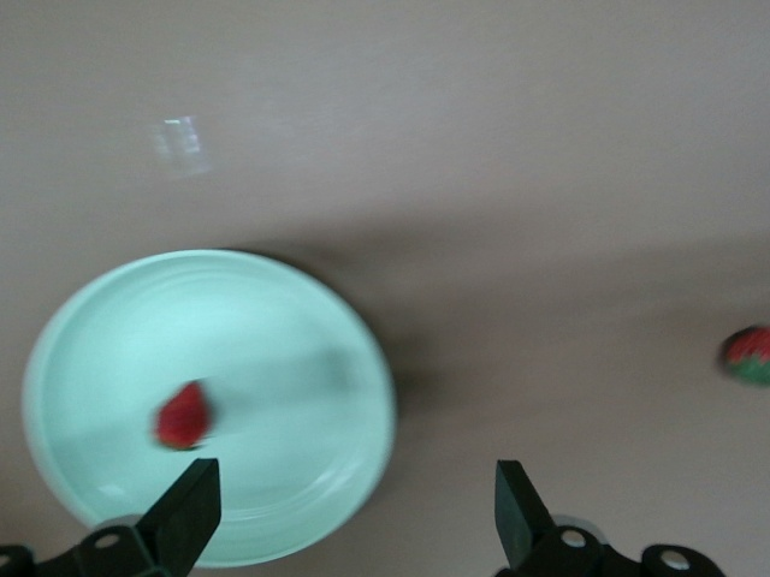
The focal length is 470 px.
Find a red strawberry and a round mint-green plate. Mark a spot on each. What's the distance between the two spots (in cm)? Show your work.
Red strawberry: at (183, 421), depth ~ 26.1 cm
Round mint-green plate: at (290, 367), depth ~ 28.1 cm
Gap across the image ~ 6.3 cm
Depth gap = 28.1 - 26.1 = 2.0 cm
Total distance = sqrt(gap across the image**2 + depth gap**2) = sqrt(6.3**2 + 2.0**2) = 6.6 cm
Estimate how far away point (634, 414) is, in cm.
31.3
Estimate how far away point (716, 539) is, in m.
0.344
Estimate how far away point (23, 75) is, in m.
0.237
